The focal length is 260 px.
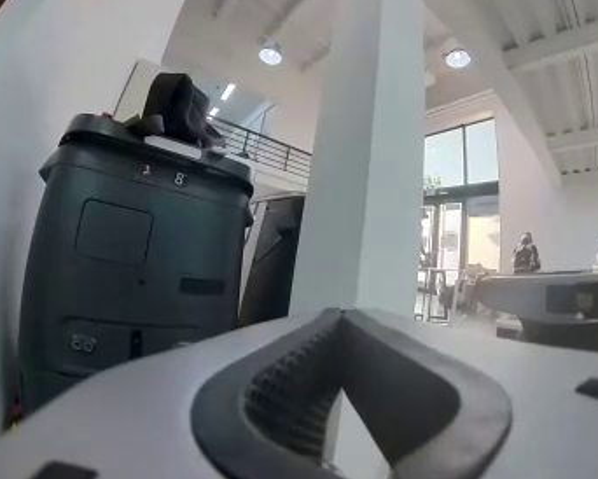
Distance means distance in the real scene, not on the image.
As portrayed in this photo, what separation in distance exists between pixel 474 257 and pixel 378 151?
5851 millimetres

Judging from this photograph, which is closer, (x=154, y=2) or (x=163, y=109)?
(x=163, y=109)

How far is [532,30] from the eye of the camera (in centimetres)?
108.3

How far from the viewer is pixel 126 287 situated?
555 mm

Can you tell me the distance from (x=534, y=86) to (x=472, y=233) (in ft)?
13.310

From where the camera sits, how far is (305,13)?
425.1cm

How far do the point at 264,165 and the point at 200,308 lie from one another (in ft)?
20.422

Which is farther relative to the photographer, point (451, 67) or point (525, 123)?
point (451, 67)

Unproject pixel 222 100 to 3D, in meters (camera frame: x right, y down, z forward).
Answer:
(-2.012, -3.393, 5.975)

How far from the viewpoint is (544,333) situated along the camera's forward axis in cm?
15.9

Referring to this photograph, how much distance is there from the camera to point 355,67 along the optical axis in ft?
1.890

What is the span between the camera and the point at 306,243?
0.667m

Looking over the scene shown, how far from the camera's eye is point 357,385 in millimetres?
100

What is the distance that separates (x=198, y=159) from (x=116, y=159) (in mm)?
187

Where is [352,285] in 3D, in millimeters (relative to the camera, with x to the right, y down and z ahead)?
(101, 92, 509)

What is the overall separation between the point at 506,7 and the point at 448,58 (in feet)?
12.219

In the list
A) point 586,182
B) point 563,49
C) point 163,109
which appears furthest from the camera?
point 586,182

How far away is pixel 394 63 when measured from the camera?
535mm

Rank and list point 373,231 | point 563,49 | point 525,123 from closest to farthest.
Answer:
point 373,231 → point 563,49 → point 525,123

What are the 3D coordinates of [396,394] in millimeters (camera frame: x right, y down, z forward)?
(30, 52, 80)

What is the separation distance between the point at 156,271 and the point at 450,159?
6.731 meters

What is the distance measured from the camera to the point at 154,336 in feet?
1.943
